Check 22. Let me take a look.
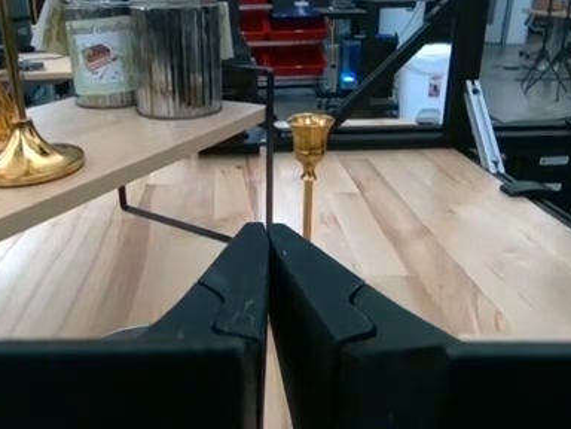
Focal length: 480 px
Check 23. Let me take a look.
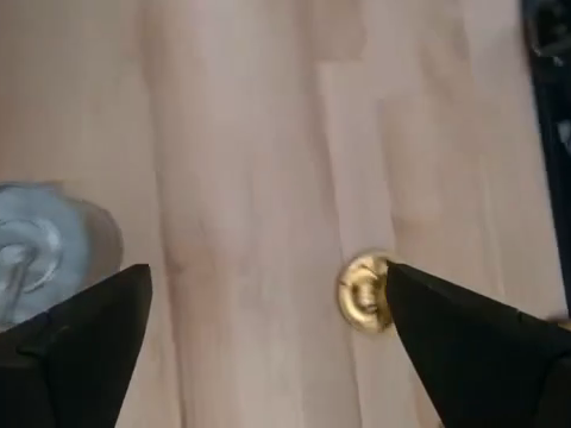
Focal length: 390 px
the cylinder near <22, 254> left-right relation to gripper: Left
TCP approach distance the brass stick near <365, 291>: 167 mm
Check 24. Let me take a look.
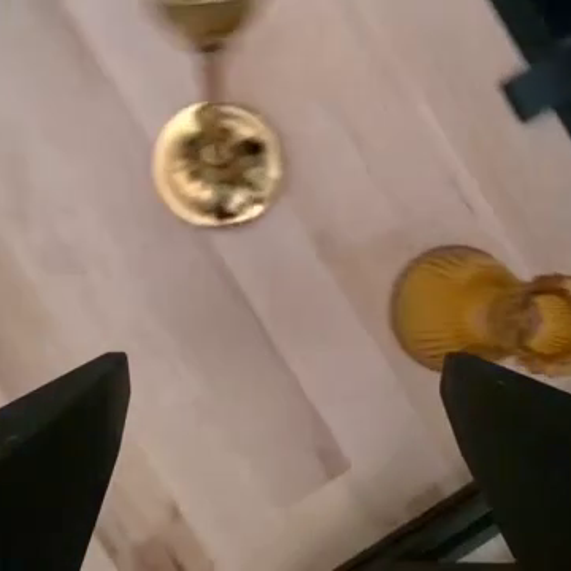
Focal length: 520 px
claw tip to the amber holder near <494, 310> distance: 139 mm
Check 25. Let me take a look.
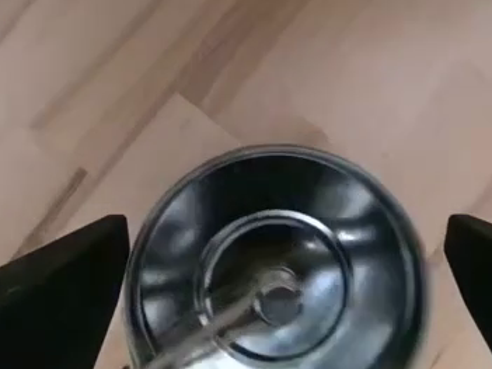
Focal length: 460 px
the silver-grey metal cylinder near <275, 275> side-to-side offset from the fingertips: Left by 4 mm
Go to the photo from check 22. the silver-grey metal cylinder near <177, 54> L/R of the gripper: Left
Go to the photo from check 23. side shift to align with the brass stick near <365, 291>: Right by 89 mm
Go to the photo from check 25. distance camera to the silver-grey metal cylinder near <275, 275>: 112 mm
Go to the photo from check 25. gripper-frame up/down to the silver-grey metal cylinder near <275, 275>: Down by 10 mm
